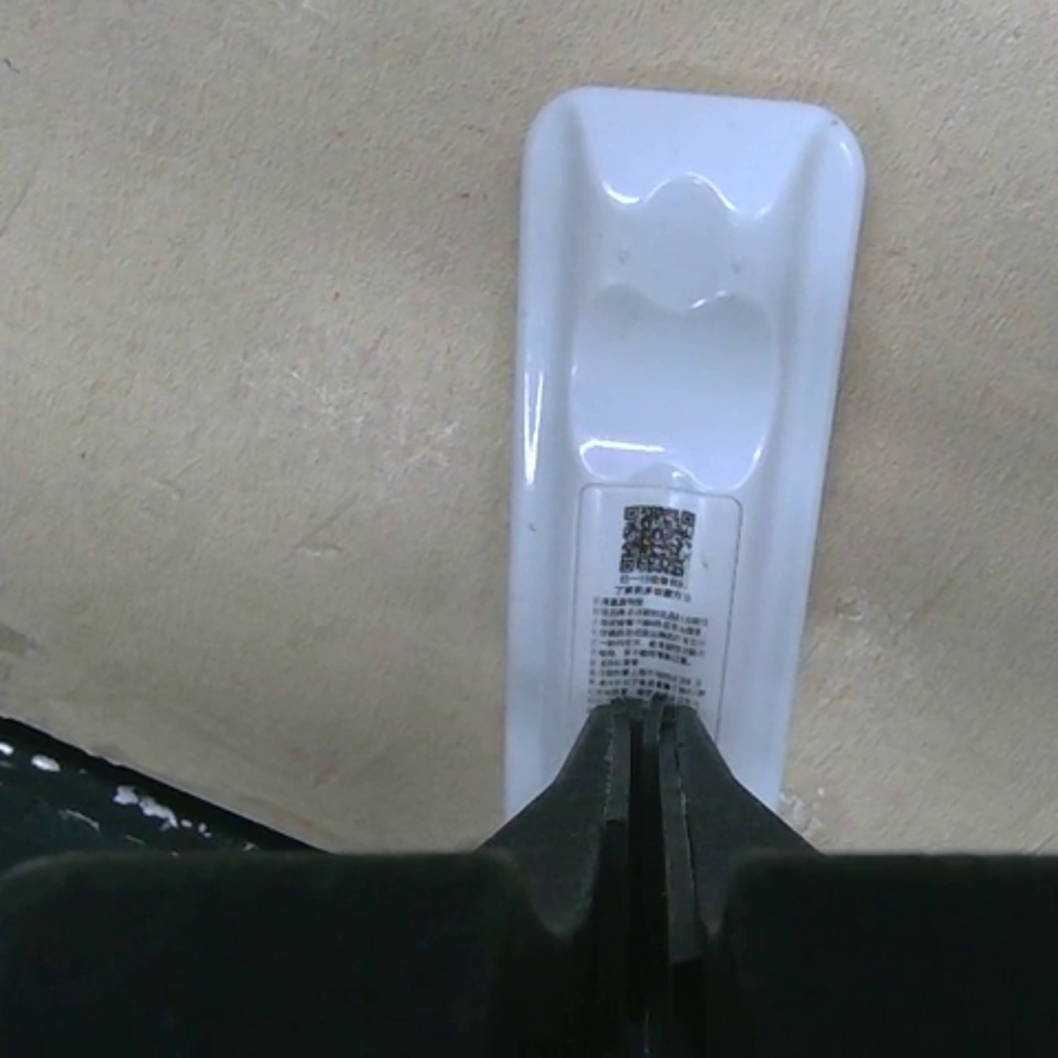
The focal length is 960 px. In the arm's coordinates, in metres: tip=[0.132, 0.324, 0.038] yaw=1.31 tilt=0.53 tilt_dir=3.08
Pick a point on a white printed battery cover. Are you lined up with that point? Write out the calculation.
White printed battery cover: at (693, 192)
Spot straight below the gripper: (658, 677)
Gap right in the image ≈ 0.006 m
Gap up in the image ≈ 0.076 m
Image right, in the arm's axes = (cos(yaw), sin(yaw)) = (cos(1.31), sin(1.31)) = (0.258, 0.966)
Image up, in the arm's axes = (-sin(yaw), cos(yaw)) = (-0.966, 0.258)
Move = gap right × image right + gap up × image up = 0.006 × (0.258, 0.966) + 0.076 × (-0.966, 0.258) = (-0.072, 0.025) m
New position = tip + move = (0.132, 0.324) + (-0.072, 0.025) = (0.060, 0.349) m
Distance to move = √((-0.072)² + 0.025²) = 0.076 m
Lined up (within 0.02 m)? 0.076 ≥ 0.02, so no
